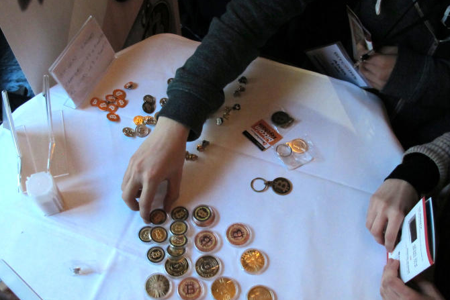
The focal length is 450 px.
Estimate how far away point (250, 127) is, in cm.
99.2
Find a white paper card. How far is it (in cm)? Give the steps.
Position in the image: (83, 62)
Opposite edges: (68, 95), (98, 24)
Apparent size = sqrt((98 - 68)**2 + (95 - 24)**2) = 77 px
Physical size ~ 16.8 cm
Distance = focal length * physical size / apparent size = 450 * 16.8 / 77 = 98.2 cm
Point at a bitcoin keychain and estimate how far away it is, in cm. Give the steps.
Position in the image: (275, 185)
Opposite edges: (251, 183), (292, 186)
Apparent size = sqrt((292 - 251)**2 + (186 - 183)**2) = 41 px
Physical size ~ 8.2 cm
Distance = focal length * physical size / apparent size = 450 * 8.2 / 41 = 90.0 cm
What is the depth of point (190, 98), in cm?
91.6
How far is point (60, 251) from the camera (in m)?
0.827
